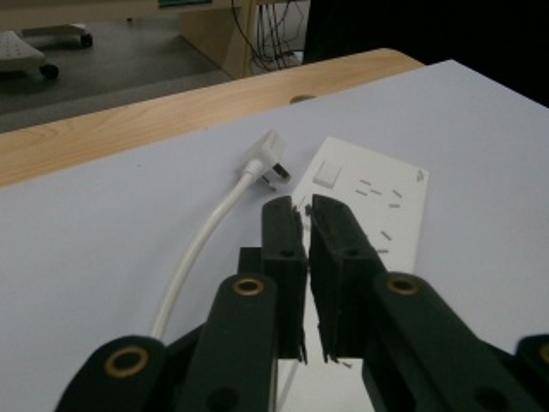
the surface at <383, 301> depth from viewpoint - 0.066 metres
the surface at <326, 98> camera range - 0.397 metres
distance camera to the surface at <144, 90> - 1.585 metres
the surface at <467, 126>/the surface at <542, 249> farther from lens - The surface at <467, 126>
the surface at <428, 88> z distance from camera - 0.453 metres
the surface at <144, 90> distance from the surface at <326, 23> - 0.848 metres
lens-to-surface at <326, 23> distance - 1.138 metres
